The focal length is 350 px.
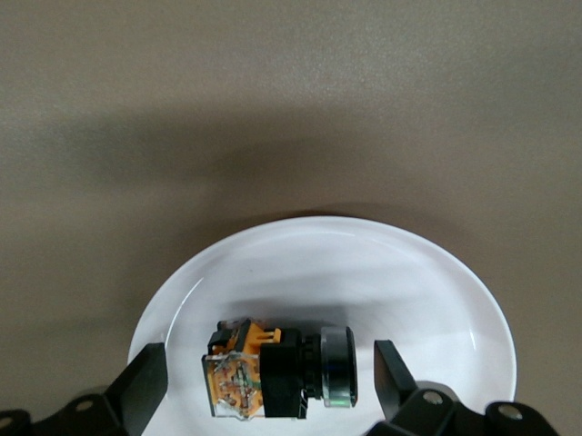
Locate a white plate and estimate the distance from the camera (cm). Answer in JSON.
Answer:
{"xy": [364, 263], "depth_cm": 16.5}

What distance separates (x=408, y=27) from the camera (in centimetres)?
13.9

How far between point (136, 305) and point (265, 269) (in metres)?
0.069

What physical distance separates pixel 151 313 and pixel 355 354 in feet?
0.309

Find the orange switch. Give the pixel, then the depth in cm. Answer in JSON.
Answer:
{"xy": [277, 371], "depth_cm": 15.2}

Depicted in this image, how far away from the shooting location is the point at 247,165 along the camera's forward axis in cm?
15.6

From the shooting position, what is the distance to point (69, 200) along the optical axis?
0.159m

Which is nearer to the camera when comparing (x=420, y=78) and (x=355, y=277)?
(x=420, y=78)

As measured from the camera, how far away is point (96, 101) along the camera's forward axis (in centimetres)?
14.7

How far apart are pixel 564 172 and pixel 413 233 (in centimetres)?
7.6

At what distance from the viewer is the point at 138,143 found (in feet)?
0.500

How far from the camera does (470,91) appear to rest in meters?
0.146

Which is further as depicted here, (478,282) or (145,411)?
(478,282)

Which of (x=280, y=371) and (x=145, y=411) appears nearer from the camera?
(x=145, y=411)

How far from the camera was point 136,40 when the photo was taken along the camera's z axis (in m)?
0.140

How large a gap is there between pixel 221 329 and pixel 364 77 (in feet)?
0.437

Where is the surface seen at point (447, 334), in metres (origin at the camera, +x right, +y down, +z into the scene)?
(0.078, 0.058, 0.177)

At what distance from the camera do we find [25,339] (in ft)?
0.593

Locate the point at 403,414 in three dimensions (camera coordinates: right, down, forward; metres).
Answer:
(0.030, 0.053, 0.095)
